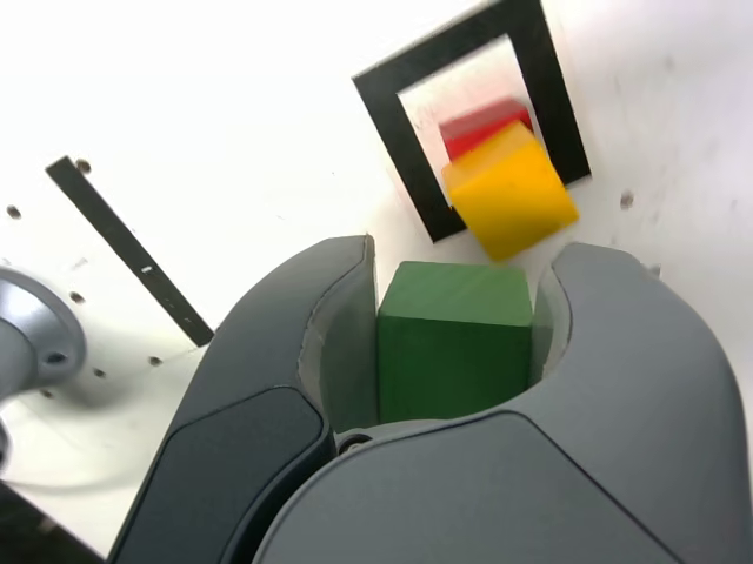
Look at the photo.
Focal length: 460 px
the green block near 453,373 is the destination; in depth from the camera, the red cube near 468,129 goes closer
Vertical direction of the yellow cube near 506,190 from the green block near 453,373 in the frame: up
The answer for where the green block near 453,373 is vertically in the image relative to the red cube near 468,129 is down.
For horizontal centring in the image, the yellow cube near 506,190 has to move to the left.
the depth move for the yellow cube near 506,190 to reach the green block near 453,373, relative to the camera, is closer
